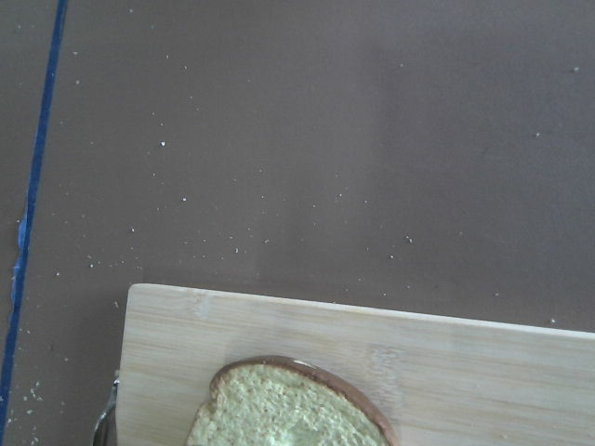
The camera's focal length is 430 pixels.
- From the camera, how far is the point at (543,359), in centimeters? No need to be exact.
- Roughly 21 centimeters from the viewpoint.
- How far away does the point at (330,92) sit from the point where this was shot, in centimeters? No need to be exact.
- About 27 centimeters.
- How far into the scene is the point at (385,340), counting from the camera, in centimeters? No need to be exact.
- Close to 23 centimeters.
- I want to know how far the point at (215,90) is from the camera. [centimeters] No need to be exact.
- The point at (215,90) sits about 29 centimeters away.
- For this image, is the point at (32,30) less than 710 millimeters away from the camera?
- yes
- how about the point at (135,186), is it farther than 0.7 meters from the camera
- no
